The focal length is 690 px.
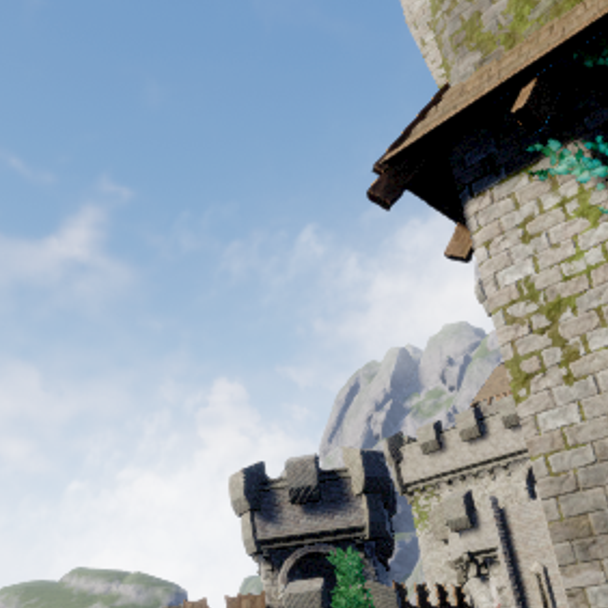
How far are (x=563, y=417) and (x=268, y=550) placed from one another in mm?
24912

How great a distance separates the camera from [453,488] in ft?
151

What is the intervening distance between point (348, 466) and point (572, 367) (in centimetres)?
2439

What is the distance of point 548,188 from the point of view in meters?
7.09

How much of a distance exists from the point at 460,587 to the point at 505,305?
3857cm

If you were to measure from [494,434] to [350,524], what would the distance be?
63.2ft

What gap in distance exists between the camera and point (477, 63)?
26.8 feet

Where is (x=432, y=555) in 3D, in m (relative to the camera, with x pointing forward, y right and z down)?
(45.62, 8.24, 16.77)

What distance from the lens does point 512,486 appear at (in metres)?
43.7

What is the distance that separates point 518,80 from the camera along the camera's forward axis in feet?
23.2

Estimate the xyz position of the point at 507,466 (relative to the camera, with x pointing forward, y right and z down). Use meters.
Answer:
(44.15, 12.45, 10.38)

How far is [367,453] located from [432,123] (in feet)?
76.6

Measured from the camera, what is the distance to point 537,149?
7.21 meters

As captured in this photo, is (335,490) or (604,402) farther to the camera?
(335,490)

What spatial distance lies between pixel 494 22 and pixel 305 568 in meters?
29.1

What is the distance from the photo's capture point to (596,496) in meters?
5.91

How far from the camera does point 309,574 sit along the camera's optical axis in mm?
32311

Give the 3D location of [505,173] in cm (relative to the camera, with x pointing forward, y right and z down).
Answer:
(747, 200, -129)

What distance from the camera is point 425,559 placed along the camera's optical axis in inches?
1803
